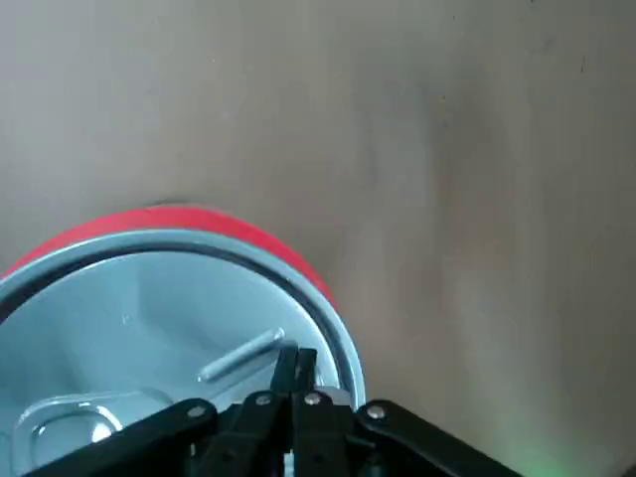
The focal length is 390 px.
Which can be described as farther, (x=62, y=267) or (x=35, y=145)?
(x=35, y=145)

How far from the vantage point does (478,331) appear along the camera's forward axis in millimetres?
436

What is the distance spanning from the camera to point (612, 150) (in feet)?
1.53

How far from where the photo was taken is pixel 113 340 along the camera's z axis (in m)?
0.15

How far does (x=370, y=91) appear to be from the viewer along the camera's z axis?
1.223ft

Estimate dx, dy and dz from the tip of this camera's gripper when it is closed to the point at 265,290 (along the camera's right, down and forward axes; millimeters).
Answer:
(-14, -31, 3)

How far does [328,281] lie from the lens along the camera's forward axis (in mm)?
379

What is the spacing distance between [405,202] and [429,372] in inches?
7.42

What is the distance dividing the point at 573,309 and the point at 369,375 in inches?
10.96

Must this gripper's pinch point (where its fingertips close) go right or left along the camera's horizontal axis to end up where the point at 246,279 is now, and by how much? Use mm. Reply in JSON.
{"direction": "left", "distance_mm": 21}

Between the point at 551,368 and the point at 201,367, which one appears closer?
the point at 201,367

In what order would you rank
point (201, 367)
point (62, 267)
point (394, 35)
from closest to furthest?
point (62, 267), point (201, 367), point (394, 35)

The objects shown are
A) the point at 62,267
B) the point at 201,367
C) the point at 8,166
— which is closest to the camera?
the point at 62,267

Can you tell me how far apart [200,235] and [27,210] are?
24.6cm

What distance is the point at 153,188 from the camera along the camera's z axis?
326 millimetres

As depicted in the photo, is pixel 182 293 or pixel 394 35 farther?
pixel 394 35

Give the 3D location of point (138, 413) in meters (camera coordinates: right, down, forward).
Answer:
(-0.075, 0.070, 0.158)

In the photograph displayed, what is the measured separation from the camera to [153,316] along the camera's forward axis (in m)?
0.15

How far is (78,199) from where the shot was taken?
31.0 centimetres

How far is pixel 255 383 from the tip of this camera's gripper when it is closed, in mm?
23

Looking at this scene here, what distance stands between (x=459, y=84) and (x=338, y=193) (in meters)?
0.17

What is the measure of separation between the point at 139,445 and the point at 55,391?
0.295 ft

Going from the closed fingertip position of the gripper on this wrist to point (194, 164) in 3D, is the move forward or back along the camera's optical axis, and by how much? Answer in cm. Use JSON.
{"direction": "forward", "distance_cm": 17.7}

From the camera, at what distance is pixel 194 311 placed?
0.16 meters

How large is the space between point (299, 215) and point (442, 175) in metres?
0.16

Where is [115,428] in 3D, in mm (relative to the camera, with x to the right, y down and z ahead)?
(-83, 76, 156)

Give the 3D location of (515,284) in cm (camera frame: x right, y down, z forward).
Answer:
(22.6, 4.7, 44.4)
